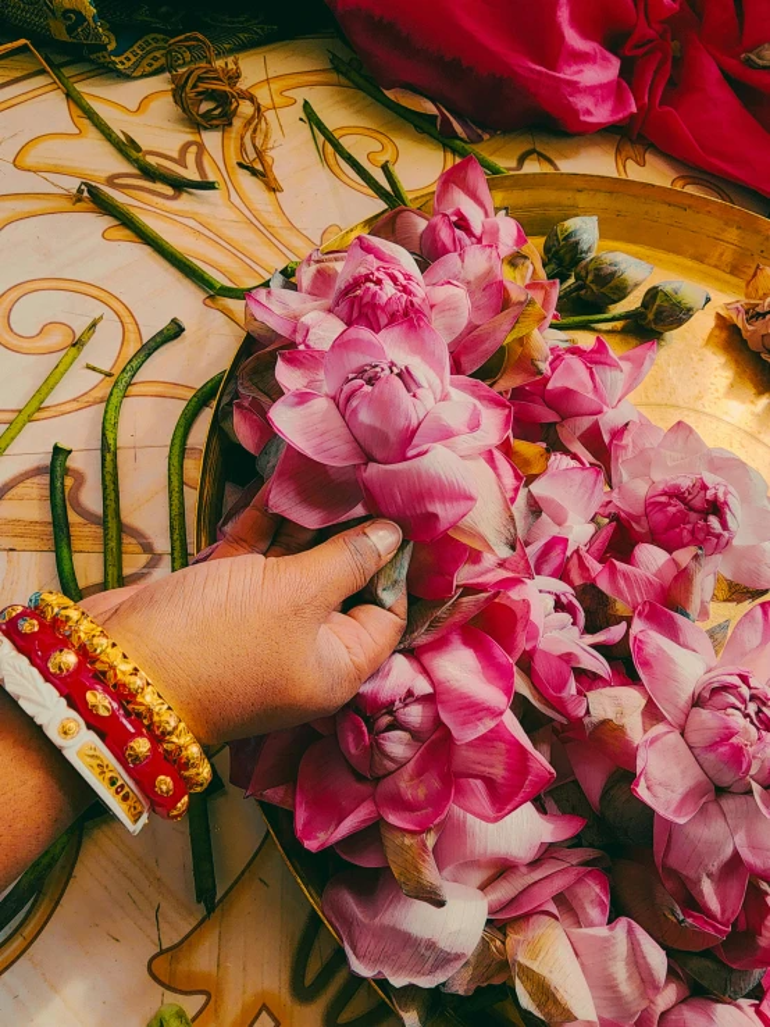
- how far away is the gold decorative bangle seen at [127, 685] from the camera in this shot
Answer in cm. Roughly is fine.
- Its depth is about 27cm.
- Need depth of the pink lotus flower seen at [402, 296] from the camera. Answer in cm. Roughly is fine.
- Its depth is about 31cm.
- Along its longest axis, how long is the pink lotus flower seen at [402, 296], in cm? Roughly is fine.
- Roughly 10cm at its longest.
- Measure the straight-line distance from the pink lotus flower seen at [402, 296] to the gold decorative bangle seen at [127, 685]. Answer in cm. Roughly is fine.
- It comes to 13cm.
